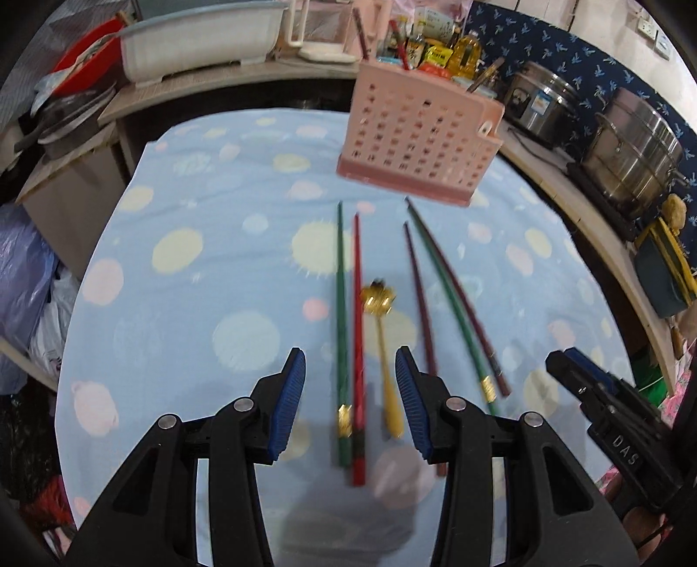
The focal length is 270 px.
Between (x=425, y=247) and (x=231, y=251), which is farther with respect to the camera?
(x=425, y=247)

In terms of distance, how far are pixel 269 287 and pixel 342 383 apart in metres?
0.09

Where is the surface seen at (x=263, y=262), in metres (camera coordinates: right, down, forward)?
(-0.072, -0.018, 0.217)

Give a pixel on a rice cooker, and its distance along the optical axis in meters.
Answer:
(540, 104), 0.529 meters

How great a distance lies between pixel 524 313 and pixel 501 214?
0.17 m

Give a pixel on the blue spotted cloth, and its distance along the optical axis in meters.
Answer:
(196,262), 0.203 meters

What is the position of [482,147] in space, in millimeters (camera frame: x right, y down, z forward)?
(157, -160, 259)

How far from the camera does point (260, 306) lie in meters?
0.19

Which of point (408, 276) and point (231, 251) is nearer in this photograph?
point (231, 251)

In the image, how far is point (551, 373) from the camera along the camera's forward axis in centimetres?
13.8

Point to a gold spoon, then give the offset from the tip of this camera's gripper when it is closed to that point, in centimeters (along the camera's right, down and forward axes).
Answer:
[383, 339], offset (2.6, 0.8, 6.7)

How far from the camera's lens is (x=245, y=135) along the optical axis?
338 mm

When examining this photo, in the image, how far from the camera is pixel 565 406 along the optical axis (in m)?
0.18

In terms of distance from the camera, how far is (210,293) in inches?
7.51

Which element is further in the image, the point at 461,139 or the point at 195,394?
the point at 461,139

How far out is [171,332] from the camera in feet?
0.54

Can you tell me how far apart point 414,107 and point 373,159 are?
0.08 metres

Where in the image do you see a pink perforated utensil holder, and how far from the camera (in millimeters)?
(418, 143), 264 millimeters

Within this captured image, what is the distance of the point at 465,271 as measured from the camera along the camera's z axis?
25.6 cm

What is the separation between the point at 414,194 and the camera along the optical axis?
0.32 metres

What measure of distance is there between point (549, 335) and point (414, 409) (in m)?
0.24
